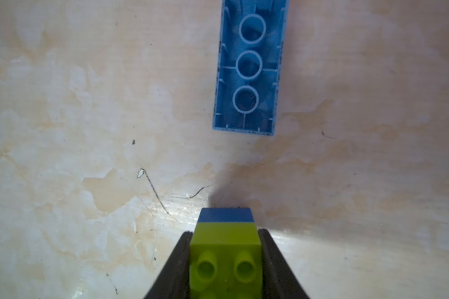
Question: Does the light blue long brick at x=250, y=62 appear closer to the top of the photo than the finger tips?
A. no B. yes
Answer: B. yes

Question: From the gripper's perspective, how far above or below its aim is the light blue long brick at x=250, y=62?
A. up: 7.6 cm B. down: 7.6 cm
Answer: A. up: 7.6 cm

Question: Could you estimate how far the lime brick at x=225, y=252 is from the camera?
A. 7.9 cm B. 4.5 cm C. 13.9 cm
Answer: A. 7.9 cm

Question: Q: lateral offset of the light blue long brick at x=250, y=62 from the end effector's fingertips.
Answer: right: 1.2 cm

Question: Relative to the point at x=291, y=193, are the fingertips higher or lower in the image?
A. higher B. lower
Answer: B. lower

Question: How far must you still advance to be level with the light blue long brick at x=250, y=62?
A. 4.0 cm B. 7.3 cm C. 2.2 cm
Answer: A. 4.0 cm

